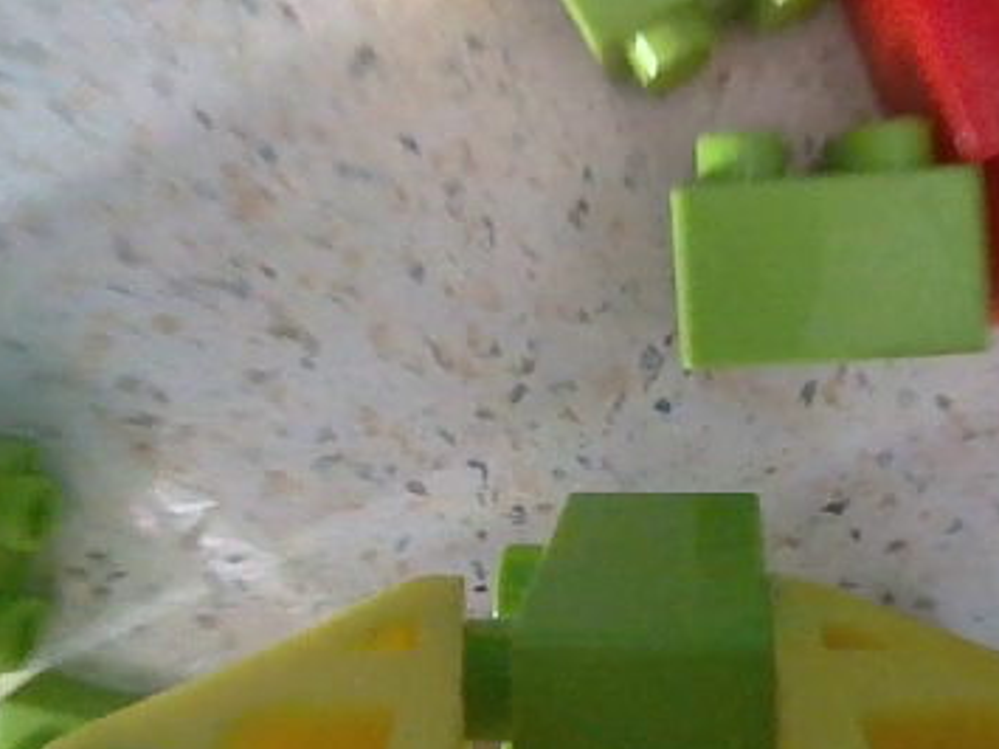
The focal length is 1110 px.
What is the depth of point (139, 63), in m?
0.149
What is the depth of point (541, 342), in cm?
14.6
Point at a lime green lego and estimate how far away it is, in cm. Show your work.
Pixel: (631, 674)
Edge pixels: (510, 695), (775, 695)
Apparent span = 775 − 510 = 265 px
Real span ≈ 1.9 cm
Depth = focal length × real span / apparent span = 1110 × 1.9 / 265 = 8.0 cm
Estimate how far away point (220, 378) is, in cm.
14.8
